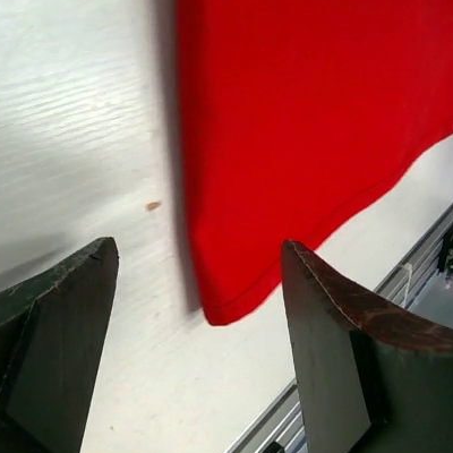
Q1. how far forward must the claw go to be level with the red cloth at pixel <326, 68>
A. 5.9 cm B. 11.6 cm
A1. B

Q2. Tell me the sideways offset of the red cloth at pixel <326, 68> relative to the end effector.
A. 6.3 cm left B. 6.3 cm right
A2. B

